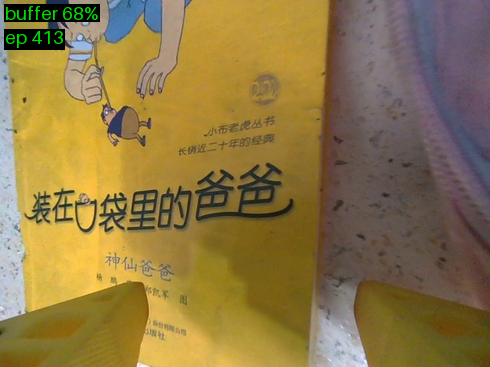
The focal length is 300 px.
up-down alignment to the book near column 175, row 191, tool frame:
up 2.3 cm
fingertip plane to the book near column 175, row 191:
2.7 cm
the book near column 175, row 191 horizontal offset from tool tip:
left 2.7 cm
